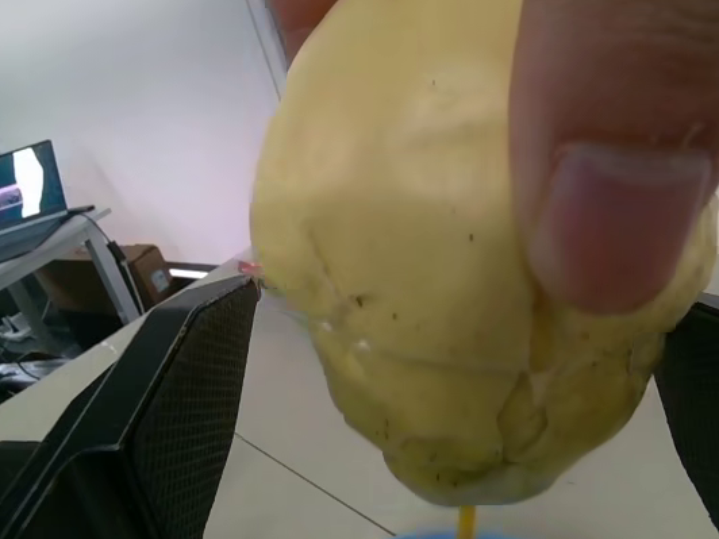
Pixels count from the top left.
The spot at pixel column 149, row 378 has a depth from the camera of 6 cm.
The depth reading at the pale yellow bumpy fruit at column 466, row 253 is 6 cm.
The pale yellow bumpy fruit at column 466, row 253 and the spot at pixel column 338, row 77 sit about 3 cm from each other.
